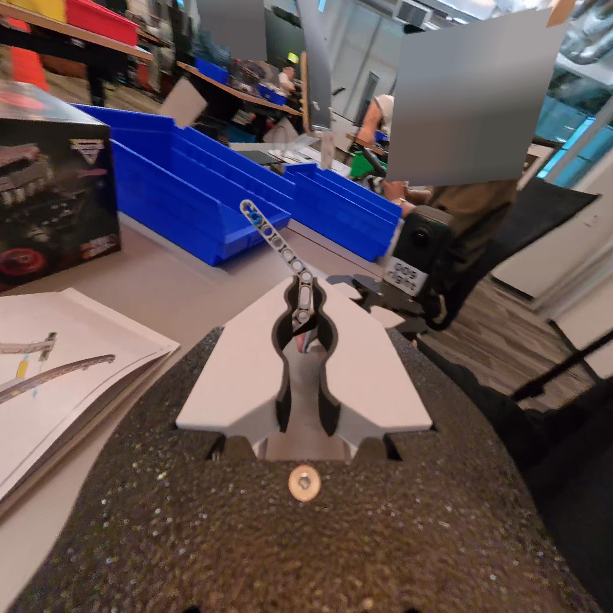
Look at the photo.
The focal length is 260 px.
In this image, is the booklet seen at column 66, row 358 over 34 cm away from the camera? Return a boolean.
false
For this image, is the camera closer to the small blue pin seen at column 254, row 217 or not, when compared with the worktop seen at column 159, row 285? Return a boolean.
true
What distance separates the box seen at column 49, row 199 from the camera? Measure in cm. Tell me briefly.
Looks like 23.1 cm.
